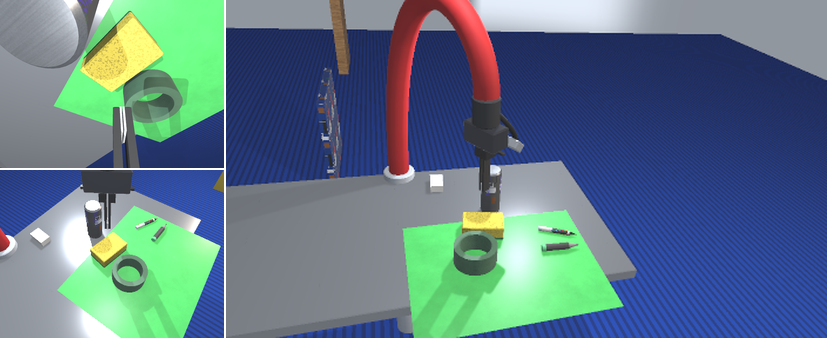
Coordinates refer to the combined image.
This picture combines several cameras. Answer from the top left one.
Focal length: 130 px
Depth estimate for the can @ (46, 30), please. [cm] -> 6.7 cm
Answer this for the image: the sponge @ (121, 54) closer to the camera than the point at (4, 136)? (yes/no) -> yes
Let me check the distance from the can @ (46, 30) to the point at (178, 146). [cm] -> 245.4 cm
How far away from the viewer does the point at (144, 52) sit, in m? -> 0.182 m
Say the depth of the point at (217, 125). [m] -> 1.646 m
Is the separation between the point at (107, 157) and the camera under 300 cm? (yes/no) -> yes
